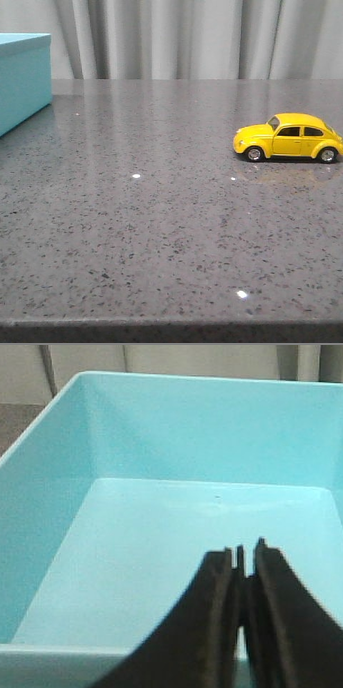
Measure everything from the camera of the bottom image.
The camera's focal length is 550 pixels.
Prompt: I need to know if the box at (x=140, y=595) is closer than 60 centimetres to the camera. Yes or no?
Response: yes

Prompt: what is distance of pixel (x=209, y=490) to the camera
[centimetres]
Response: 49.8 centimetres

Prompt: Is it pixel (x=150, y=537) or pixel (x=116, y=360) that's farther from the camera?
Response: pixel (x=116, y=360)

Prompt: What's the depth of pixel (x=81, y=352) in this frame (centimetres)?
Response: 63.6 centimetres

